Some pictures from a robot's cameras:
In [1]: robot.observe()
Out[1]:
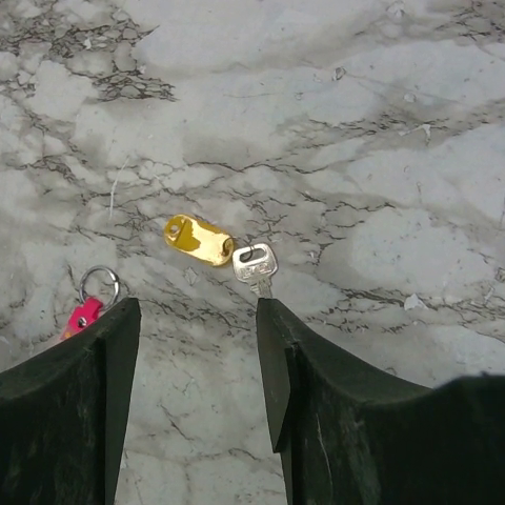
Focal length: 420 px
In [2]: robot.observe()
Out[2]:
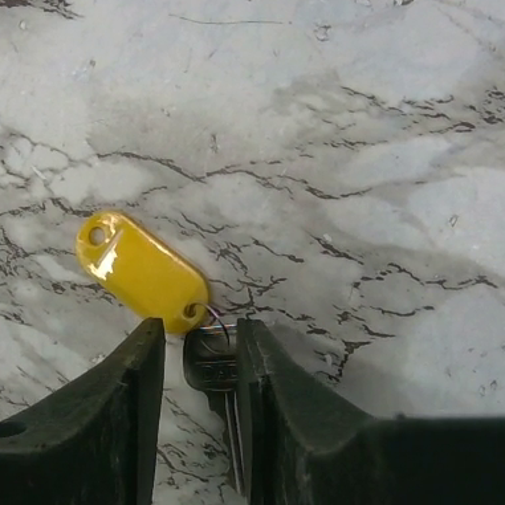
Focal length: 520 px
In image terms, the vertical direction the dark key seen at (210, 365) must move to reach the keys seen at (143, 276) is up.
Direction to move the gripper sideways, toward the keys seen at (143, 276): left.
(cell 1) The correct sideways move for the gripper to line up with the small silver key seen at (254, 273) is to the right.
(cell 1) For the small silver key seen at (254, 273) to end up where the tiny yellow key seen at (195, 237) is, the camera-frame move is 0.03 m to the left, 0.02 m up and 0.01 m forward.
